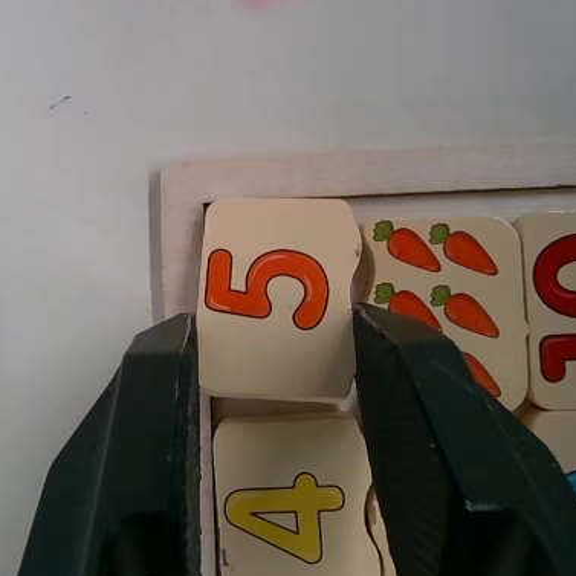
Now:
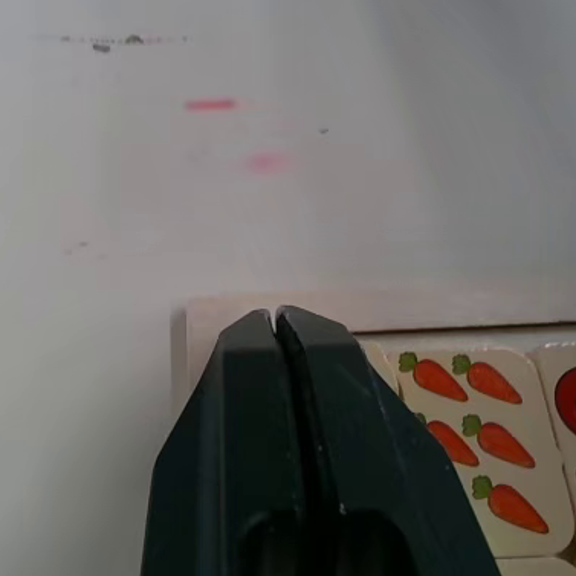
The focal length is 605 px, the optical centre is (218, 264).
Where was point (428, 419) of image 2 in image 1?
[398, 288]
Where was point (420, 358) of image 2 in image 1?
[397, 226]
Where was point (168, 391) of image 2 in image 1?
[145, 255]
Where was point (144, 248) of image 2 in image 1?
[120, 105]
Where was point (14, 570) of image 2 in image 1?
[15, 410]
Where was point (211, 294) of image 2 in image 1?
[188, 155]
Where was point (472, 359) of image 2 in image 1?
[452, 228]
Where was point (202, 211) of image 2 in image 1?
[180, 61]
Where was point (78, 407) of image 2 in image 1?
[61, 269]
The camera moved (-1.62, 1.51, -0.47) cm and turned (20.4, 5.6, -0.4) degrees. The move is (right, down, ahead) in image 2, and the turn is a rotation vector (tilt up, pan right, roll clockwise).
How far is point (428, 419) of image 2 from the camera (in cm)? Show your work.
Same point in image 1: (398, 288)
Lens distortion: small
With the camera's turn undone = (398, 288) rotated by (-20.4, -5.6, 0.4) degrees = (346, 514)
Parallax in y = 514 - 419 = 95 px
Pixels from centre = 514 - 264 = 250 px
Depth = (focal length * move down - pixels from centre * move ahead) / parallax = (605 * 1.51 - 250 * (-0.47)) / 95 = (913.55 - (-117.5)) / 95 = 1031.05 / 95 = 10.9 cm
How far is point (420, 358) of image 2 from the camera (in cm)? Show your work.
Same point in image 1: (397, 226)
Lens distortion: small
With the camera's turn undone = (397, 226) rotated by (-20.4, -5.6, 0.4) degrees = (339, 446)
Parallax in y = 446 - 358 = 88 px
Pixels from centre = 446 - 264 = 182 px
Depth = (focal length * move down - pixels from centre * move ahead) / parallax = (605 * 1.51 - 182 * (-0.47)) / 88 = (913.55 - (-85.54)) / 88 = 999.09 / 88 = 11.4 cm
